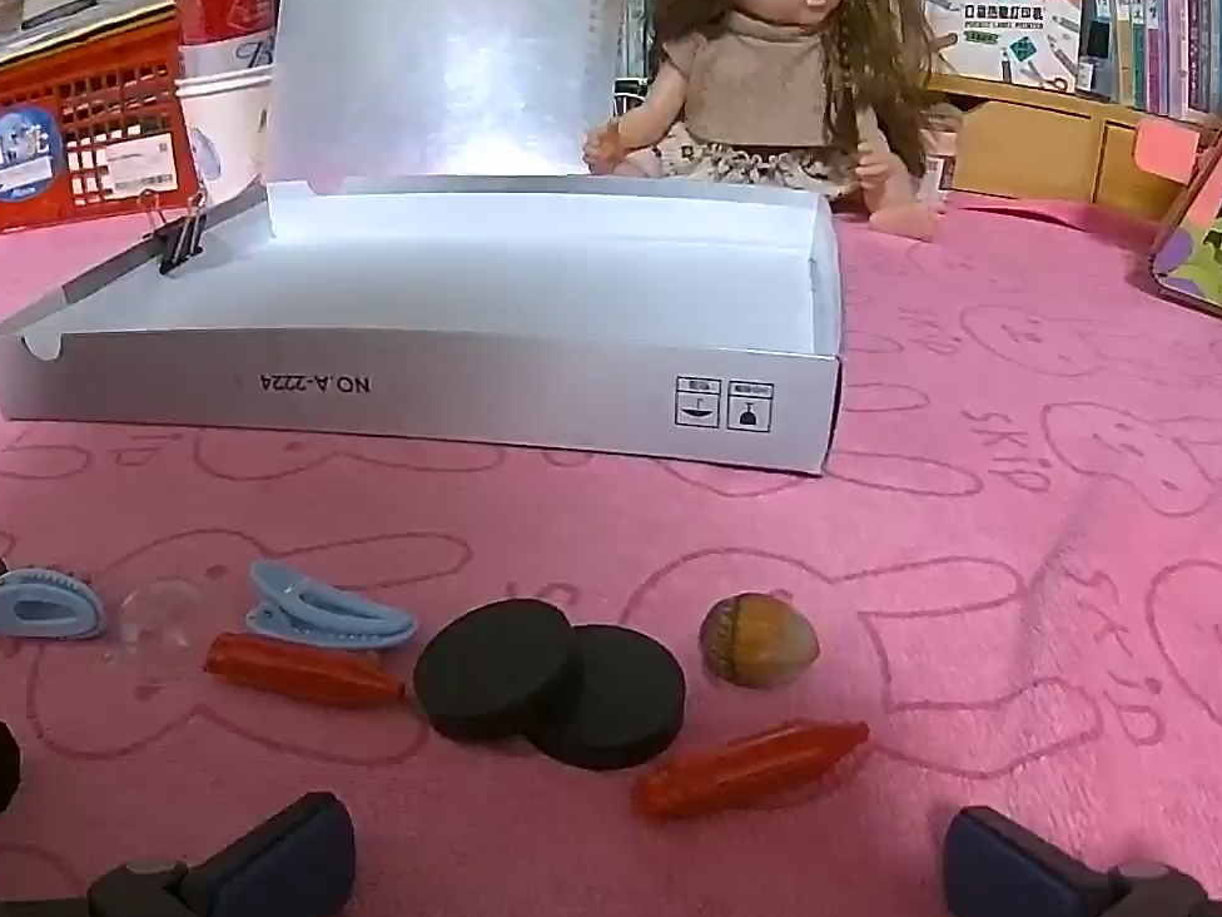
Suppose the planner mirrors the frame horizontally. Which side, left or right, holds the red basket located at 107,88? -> Right
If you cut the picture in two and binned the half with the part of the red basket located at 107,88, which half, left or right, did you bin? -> Left
